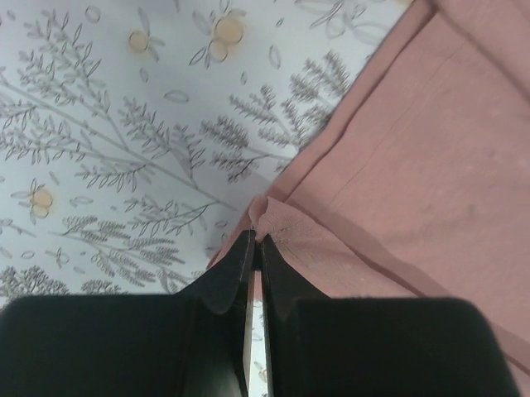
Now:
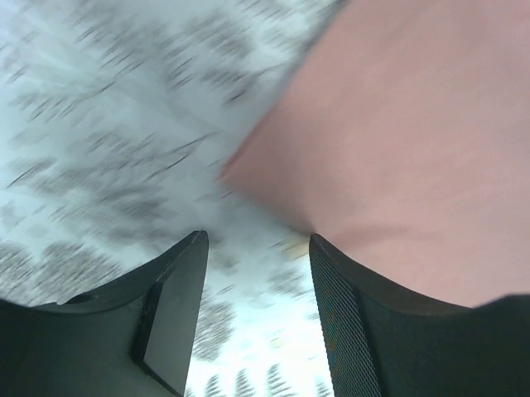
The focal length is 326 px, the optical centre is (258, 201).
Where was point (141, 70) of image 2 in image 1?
[166, 157]
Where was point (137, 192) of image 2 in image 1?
[157, 242]
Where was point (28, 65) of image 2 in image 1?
[89, 153]
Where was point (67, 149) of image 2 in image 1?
[109, 210]
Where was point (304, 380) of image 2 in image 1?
out of view
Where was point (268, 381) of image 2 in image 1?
out of view
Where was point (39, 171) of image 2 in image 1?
[87, 225]
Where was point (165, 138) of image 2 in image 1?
[180, 204]
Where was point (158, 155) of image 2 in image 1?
[175, 216]
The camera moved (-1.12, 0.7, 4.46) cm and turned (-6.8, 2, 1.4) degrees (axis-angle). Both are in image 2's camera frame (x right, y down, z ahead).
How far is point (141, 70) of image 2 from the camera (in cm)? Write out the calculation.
In image 1: (166, 157)
Lens distortion: small
With the camera's turn undone = (166, 157) rotated by (6.8, -2, -1.4) degrees = (150, 119)
Disparity in y = 119 - 70 = 49 px
Pixels from centre = 119 - 201 = -82 px
Depth = (focal length · move down - pixels from centre · move ahead) / disparity = (326 · 0.7 - (-82) · 4.46) / 49 = (228.2 - (-365.72)) / 49 = 593.92 / 49 = 12.1 cm
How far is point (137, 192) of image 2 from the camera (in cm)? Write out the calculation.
In image 1: (157, 242)
Lens distortion: small
With the camera's turn undone = (157, 242) rotated by (6.8, -2, -1.4) degrees = (146, 206)
Disparity in y = 206 - 192 = 14 px
Pixels from centre = 206 - 201 = 5 px
Depth = (focal length · move down - pixels from centre · move ahead) / disparity = (326 · 0.7 - 5 · 4.46) / 14 = (228.2 - 22.3) / 14 = 205.9 / 14 = 14.7 cm
